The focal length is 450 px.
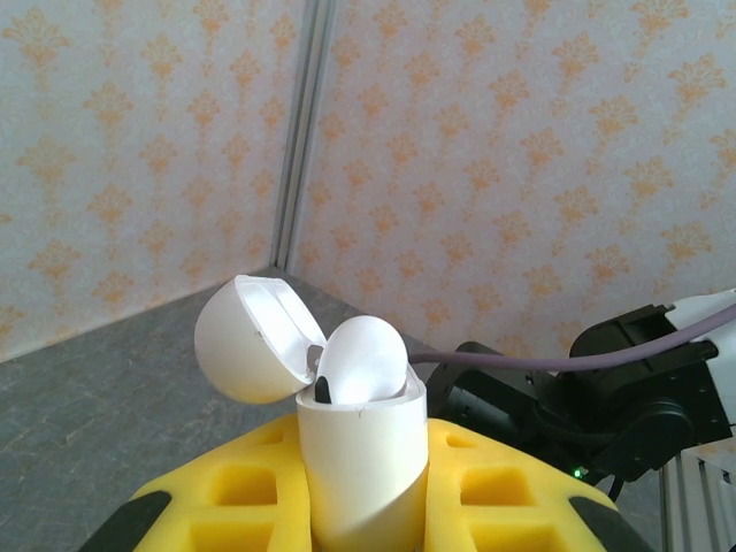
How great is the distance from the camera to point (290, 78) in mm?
773

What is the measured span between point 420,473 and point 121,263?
26.27 inches

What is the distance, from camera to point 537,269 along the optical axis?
685 mm

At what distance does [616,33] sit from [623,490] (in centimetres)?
56.7

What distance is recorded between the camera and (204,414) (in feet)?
1.69

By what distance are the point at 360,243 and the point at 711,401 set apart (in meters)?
0.64

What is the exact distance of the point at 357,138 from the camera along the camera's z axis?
2.577 feet

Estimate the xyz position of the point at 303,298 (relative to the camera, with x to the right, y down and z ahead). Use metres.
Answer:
(-0.105, 0.038, 0.805)

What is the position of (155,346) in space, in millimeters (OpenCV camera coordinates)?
(-276, 93, 601)

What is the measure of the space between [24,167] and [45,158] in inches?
0.92

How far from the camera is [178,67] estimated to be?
593mm

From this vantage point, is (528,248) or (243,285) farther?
(528,248)

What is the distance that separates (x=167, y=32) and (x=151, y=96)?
0.08 meters

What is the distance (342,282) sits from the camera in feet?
2.90

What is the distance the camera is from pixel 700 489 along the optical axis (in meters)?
0.58

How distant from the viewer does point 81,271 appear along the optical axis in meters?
0.59

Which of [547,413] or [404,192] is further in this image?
[404,192]

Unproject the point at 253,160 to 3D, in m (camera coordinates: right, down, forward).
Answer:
(-0.188, -0.201, 0.780)

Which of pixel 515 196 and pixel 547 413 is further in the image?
pixel 515 196

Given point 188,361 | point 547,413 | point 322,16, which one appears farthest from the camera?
point 322,16

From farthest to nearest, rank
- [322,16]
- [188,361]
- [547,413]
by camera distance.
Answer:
[322,16]
[188,361]
[547,413]

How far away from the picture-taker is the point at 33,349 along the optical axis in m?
0.57
